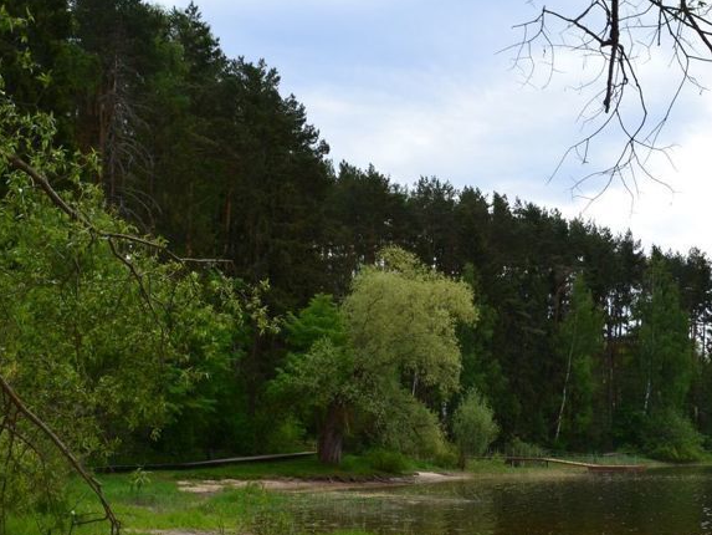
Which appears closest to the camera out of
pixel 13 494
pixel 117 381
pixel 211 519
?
pixel 13 494

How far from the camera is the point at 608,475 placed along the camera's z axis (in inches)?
2262

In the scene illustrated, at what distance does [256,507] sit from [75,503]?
27.7 feet

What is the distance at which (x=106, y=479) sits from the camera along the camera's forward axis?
115 ft

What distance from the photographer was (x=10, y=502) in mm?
10730

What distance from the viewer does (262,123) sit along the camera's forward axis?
5023 centimetres

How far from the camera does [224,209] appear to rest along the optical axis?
5095 cm

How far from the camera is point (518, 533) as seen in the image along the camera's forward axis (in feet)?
84.2

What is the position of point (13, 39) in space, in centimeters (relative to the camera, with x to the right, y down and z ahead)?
(-1119, -742, 3509)

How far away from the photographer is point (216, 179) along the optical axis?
50715 mm

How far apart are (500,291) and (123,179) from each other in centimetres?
3486

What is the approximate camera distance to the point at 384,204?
70.5 meters

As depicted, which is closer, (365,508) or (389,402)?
(365,508)

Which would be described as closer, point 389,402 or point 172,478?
point 172,478

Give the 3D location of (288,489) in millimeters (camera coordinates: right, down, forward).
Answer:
(-2781, 9287, 41859)

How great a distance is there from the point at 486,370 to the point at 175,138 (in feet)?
90.5

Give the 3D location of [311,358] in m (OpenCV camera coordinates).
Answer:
(-1.99, 4.19, 45.98)

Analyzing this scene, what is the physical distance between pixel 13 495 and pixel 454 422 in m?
46.9

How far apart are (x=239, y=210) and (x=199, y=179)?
2.38 m

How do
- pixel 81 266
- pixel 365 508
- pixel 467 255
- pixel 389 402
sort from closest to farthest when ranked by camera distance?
pixel 81 266
pixel 365 508
pixel 389 402
pixel 467 255

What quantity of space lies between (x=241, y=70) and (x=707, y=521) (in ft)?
122

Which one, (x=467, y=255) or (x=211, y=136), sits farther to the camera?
(x=467, y=255)

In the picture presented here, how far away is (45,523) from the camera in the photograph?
57.6ft
